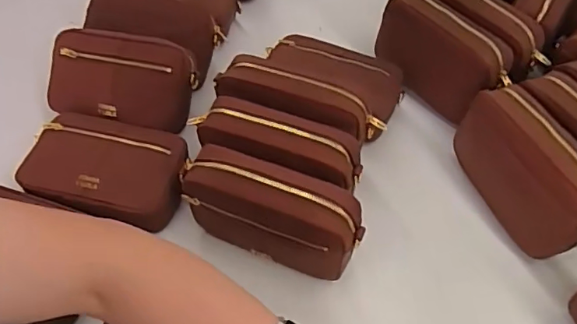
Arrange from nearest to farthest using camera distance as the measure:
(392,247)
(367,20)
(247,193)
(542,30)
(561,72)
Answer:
(247,193) → (392,247) → (561,72) → (542,30) → (367,20)

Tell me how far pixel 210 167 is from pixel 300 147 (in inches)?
3.96

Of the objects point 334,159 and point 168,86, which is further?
point 168,86

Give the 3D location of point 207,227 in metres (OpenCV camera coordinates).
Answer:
(-0.095, 0.076, 0.595)

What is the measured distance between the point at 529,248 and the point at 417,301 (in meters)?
0.158

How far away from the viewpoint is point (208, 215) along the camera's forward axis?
0.570 metres

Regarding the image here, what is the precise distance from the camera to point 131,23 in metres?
0.740

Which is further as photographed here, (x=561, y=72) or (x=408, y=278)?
(x=561, y=72)

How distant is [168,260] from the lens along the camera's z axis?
0.357 meters

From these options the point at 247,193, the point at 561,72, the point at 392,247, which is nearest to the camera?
the point at 247,193

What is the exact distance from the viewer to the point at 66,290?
323mm

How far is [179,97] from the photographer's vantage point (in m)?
0.663

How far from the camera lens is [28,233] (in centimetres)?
31.0

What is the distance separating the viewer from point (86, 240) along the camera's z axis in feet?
1.098

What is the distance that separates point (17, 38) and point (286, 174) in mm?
604

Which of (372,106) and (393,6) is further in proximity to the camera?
(393,6)

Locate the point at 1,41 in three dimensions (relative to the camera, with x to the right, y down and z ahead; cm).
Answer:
(-49.2, -20.6, 85.4)

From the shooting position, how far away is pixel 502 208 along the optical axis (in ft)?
2.056

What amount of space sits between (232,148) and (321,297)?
19.2 centimetres

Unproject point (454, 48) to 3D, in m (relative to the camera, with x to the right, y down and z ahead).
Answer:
(0.223, -0.153, 0.687)

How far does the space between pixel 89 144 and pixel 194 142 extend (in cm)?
13.1

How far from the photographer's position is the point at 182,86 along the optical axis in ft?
2.177

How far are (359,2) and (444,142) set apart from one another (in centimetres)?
31.5
